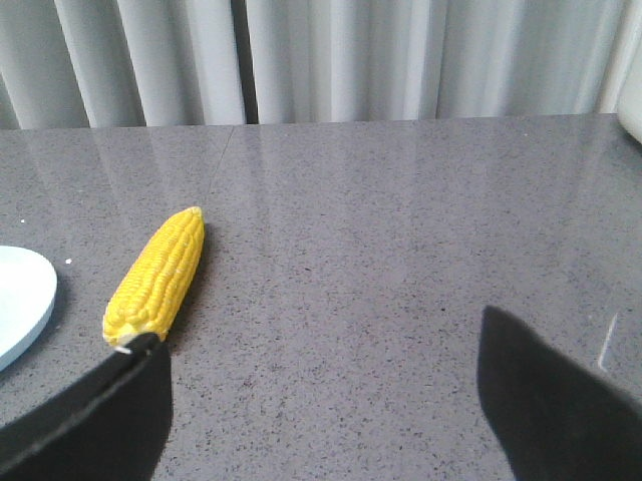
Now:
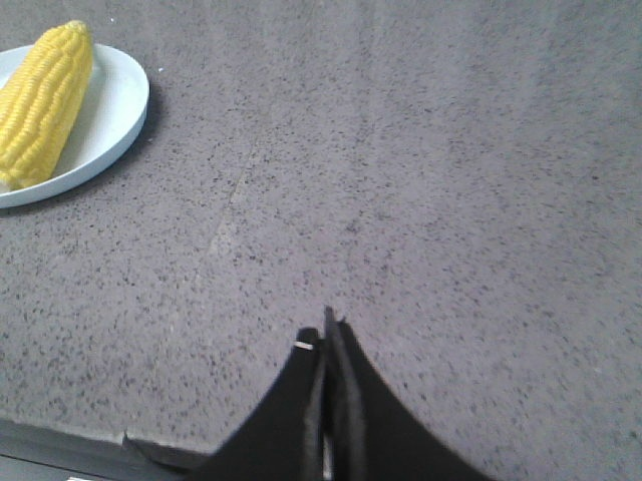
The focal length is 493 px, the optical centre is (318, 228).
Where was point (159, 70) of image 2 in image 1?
[67, 262]
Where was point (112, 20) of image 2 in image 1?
[23, 221]
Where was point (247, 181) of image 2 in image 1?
hidden
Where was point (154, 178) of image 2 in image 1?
[62, 363]
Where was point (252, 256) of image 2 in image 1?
hidden
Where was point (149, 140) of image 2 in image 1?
[57, 327]
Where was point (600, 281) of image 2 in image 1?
[454, 396]
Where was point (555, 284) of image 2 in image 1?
[419, 404]
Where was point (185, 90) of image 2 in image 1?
[91, 277]
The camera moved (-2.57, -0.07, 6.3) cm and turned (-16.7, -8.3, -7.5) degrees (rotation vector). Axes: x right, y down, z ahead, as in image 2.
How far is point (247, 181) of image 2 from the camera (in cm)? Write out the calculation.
In image 1: hidden, so can't triangulate
Depth by eye ≈ 34.2 cm
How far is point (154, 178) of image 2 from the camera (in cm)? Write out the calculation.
In image 1: (62, 363)
Lens distortion: small
Without the rotation = (62, 363) rotated by (16.7, 8.3, 7.5) degrees = (147, 186)
Parallax in y = 186 - 178 = 8 px, too small to triangulate
Depth by eye ≈ 34.7 cm
